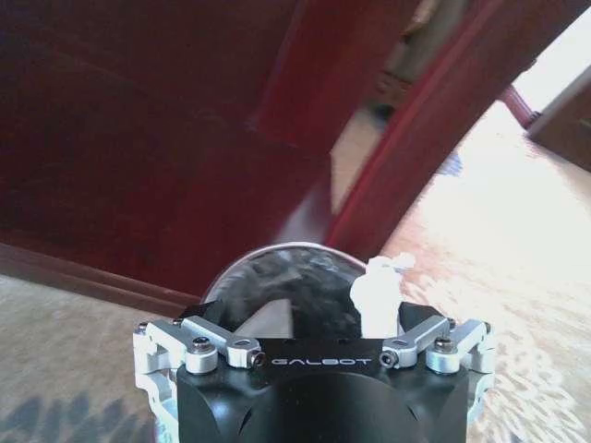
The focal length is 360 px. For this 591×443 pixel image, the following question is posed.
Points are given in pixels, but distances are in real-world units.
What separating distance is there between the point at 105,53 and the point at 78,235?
40.1cm

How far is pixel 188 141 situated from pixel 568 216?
1.46 meters

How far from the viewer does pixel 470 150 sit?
1.42 metres

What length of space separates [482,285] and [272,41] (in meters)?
0.74

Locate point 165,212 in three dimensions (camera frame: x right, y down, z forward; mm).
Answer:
(-197, -17, 567)

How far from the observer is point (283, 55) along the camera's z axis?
67.2 centimetres

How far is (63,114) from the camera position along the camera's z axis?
1.986 ft

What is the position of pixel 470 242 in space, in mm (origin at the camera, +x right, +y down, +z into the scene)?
(498, 52, 1001)

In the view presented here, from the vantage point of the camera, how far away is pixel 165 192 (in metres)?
0.59

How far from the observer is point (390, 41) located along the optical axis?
64.1 centimetres

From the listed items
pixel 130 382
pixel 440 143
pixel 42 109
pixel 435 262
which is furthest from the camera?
pixel 435 262

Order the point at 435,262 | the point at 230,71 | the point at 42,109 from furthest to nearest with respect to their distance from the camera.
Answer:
the point at 435,262
the point at 230,71
the point at 42,109

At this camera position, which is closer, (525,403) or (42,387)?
(42,387)

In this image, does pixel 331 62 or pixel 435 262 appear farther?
pixel 435 262

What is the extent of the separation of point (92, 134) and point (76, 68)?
0.18m

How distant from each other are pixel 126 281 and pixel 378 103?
972 millimetres

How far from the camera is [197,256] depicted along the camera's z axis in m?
0.54

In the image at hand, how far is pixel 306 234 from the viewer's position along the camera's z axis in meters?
0.66

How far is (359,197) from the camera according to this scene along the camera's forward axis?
41.7 cm

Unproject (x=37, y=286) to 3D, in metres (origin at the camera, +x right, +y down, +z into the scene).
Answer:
(-0.350, 0.087, 0.494)

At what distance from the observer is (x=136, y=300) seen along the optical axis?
0.51 meters

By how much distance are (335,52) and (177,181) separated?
1.215ft

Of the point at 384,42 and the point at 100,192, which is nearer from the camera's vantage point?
the point at 100,192
